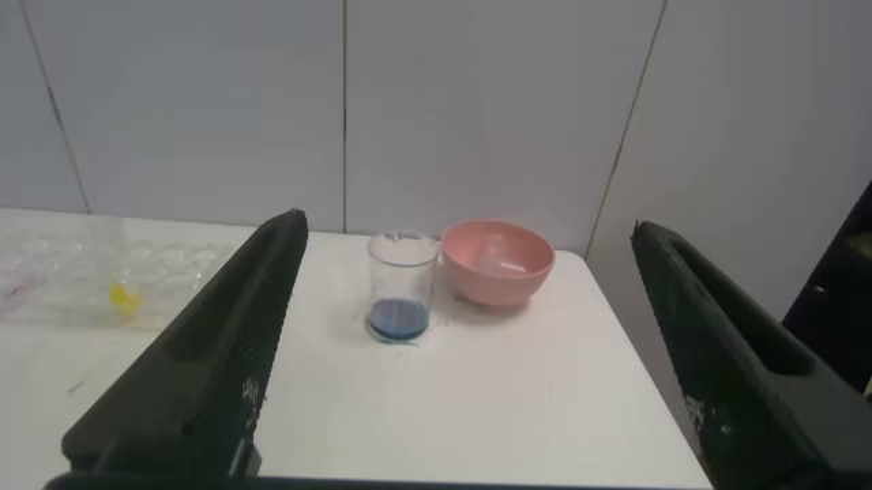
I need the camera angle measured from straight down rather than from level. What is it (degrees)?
61 degrees
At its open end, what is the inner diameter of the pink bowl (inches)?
5.7 inches
